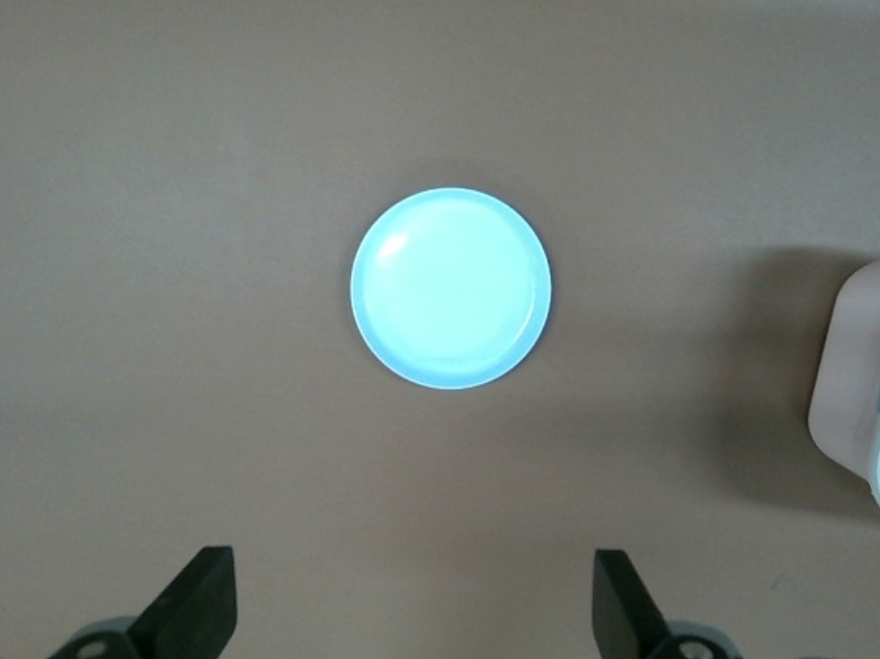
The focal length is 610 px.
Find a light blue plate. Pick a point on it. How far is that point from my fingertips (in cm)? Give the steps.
Where the fingertips would meet: pixel (413, 583), depth ≈ 16.4 cm
Light blue plate: pixel (452, 276), depth ≈ 57.7 cm
Forward = object depth - fingertip depth = 57.7 - 16.4 = 41.3 cm
Right of the fingertips ≈ 1.1 cm
Down from the fingertips ≈ -13.5 cm
Straight-line distance = sqrt(forward^2 + right^2 + down^2) = sqrt(41.3^2 + 1.1^2 + (-13.5)^2) = 43.5 cm
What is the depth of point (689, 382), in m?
0.597
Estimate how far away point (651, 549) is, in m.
0.621
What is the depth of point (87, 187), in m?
0.573
